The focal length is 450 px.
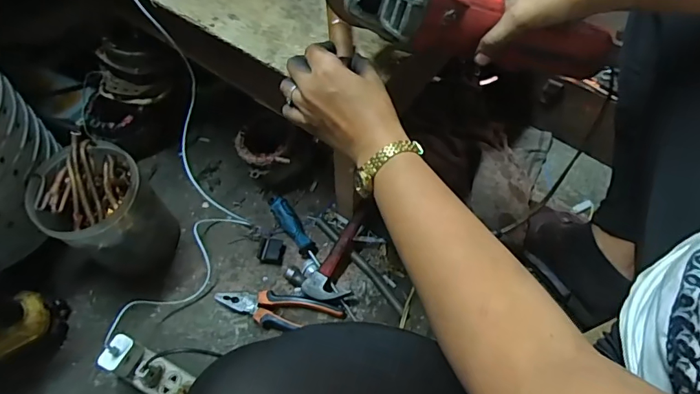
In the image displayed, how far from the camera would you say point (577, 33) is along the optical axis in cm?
43.0

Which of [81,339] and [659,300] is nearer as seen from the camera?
[659,300]

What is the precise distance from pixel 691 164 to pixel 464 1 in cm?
32.0

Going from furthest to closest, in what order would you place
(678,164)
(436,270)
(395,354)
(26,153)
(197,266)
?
1. (197,266)
2. (26,153)
3. (678,164)
4. (436,270)
5. (395,354)

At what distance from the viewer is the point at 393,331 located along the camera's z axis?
272mm

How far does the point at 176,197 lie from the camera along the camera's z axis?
2.548ft

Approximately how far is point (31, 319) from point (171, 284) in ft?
0.59

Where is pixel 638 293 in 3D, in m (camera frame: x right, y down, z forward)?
(0.242, 0.081, 0.376)

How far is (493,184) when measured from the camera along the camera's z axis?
0.69m

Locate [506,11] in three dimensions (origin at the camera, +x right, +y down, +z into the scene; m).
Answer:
(0.138, -0.163, 0.394)

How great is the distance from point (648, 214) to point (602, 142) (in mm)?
304

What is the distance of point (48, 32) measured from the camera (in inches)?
32.23

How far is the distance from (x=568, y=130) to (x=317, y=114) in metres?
0.59

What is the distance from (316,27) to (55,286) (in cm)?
52.1

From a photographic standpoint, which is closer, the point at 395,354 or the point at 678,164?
the point at 395,354

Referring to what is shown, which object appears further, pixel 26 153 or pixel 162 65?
pixel 162 65

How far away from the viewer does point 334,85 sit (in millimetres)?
389

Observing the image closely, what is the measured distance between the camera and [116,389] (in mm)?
623

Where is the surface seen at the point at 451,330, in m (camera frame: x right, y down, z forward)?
(0.060, 0.080, 0.267)

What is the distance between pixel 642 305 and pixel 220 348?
530 mm

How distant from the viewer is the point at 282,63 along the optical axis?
471 mm

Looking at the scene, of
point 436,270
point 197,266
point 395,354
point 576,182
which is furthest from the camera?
point 576,182

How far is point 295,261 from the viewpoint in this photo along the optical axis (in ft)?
2.35
